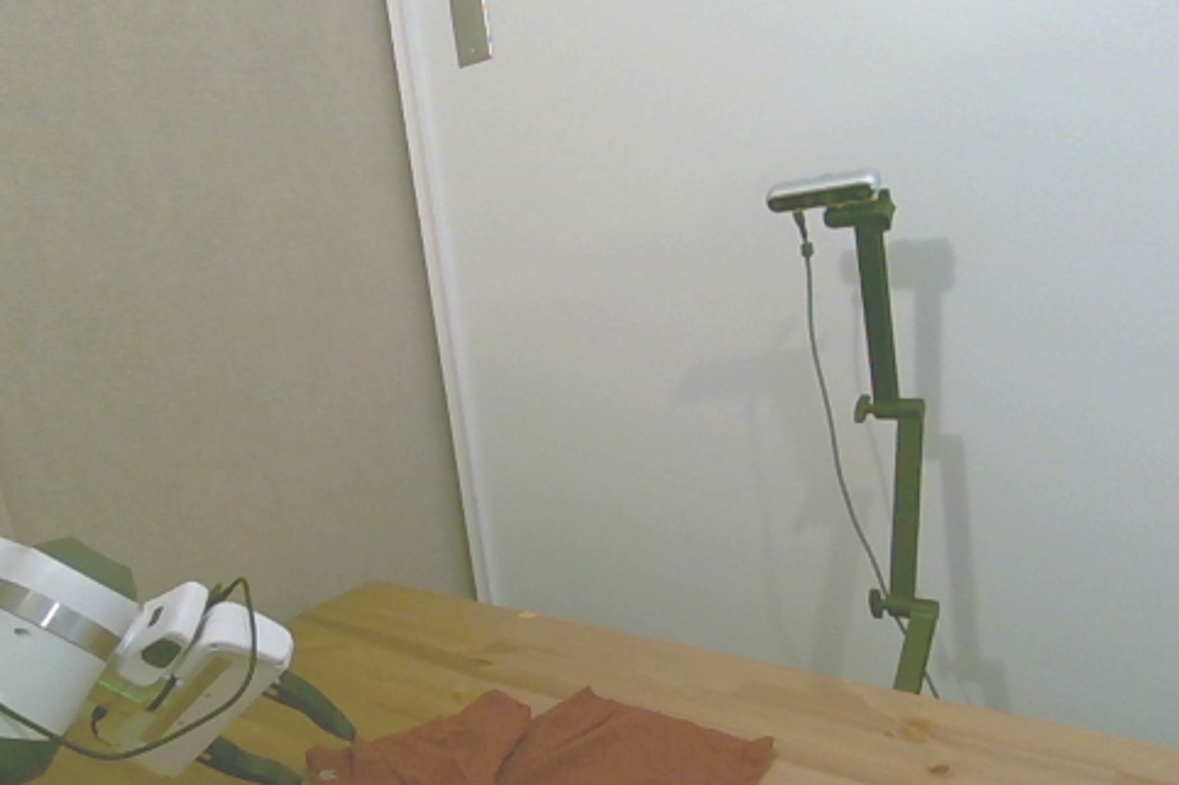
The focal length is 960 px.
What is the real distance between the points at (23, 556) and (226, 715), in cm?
22.9
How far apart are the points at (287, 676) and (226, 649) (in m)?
0.077
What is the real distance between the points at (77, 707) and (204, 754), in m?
0.200
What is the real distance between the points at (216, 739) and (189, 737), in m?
0.032
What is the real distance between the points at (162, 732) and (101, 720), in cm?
6.0
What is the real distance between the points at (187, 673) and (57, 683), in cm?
14.1
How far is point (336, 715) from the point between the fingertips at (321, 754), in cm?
5.3
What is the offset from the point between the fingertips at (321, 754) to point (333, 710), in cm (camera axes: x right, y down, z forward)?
1.6, -4.7, -2.4
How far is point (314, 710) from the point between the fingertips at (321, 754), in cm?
6.9
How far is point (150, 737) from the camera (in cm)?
84.7
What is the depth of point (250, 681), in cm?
80.7
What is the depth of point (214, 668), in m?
0.802
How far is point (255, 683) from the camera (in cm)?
80.9
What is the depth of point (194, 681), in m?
0.810
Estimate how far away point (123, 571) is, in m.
0.717
